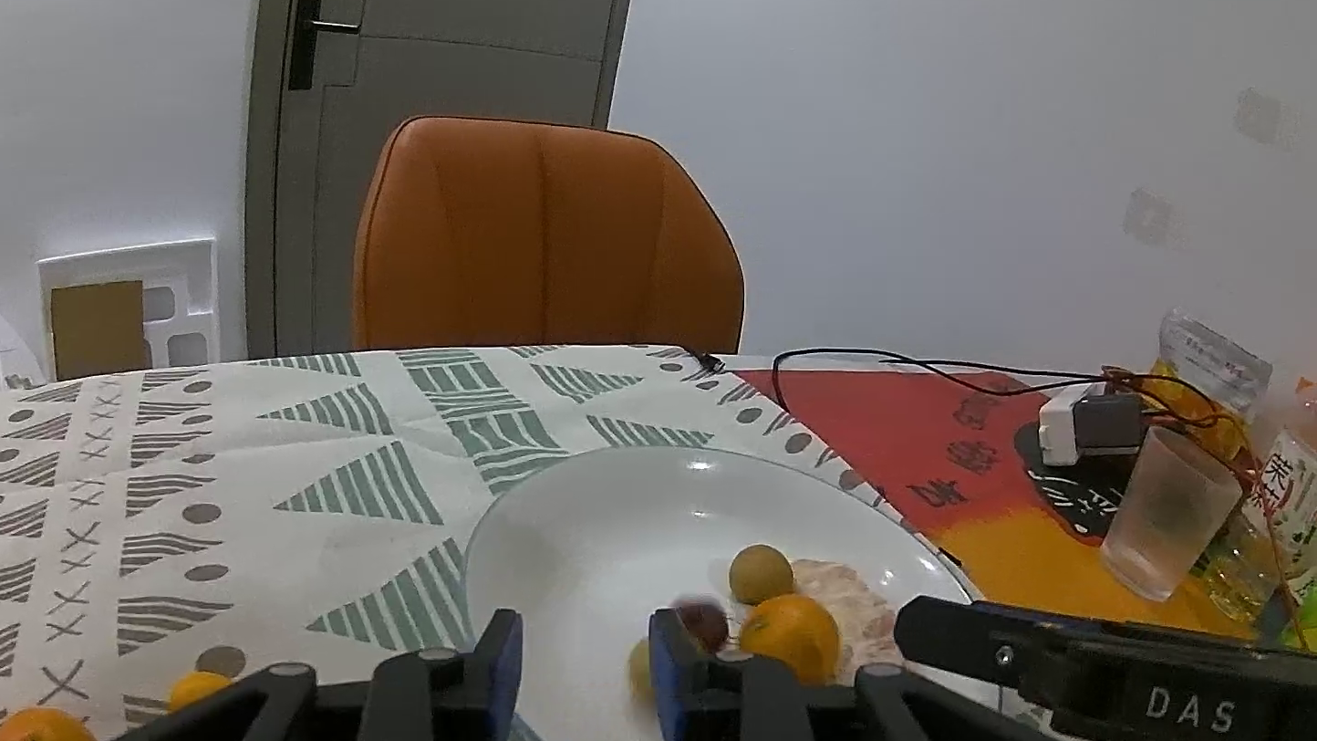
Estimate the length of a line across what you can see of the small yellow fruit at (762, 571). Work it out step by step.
Physical size ≈ 2.7 cm
Opposite edges: (728, 583), (789, 562)
Apparent size = √((789 − 728)² + (583 − 562)²) = 65 px
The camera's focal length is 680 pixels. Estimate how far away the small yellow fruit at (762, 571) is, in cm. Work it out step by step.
Distance from the camera = focal length × physical size / apparent size = 680 × 2.7 / 65 = 28.2 cm
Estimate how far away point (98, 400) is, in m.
0.34
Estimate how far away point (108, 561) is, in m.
0.23
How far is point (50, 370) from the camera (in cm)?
121.7
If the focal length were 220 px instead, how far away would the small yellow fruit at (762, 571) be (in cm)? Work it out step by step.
Distance from the camera = focal length × physical size / apparent size = 220 × 2.7 / 65 = 9.1 cm
